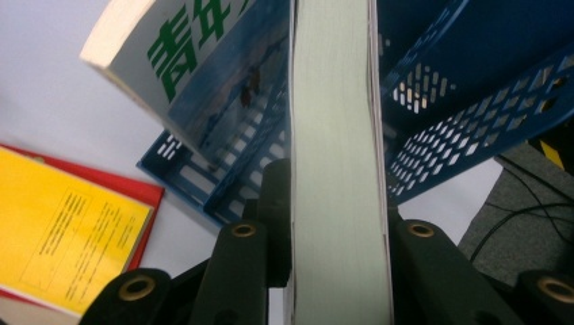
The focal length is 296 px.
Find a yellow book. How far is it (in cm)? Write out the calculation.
Pixel: (60, 230)
Edge pixels: (28, 297), (77, 177)
Size in pixels = sqrt((77 - 28)^2 + (297 - 177)^2) = 130 px
True size ≈ 14.5 cm
Distance from the camera = focal length * true size / size in pixels = 296 * 14.5 / 130 = 33.0 cm
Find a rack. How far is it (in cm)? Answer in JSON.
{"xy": [462, 122], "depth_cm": 28.1}
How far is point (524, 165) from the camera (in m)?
1.126
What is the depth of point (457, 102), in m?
0.318
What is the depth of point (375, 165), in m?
0.071
